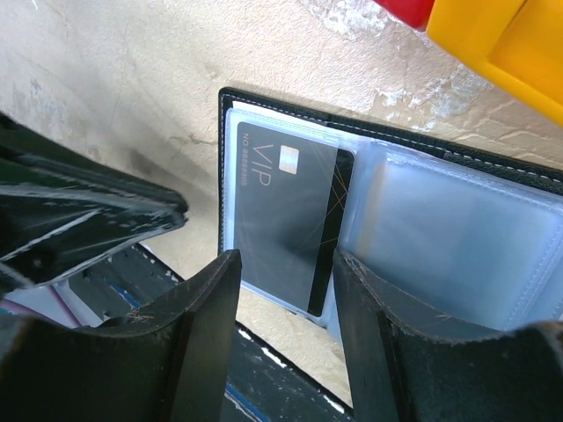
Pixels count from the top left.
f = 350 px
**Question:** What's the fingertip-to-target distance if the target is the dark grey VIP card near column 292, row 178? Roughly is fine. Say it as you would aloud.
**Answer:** Thirty-six millimetres.

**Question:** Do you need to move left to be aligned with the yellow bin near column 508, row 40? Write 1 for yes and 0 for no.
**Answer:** 0

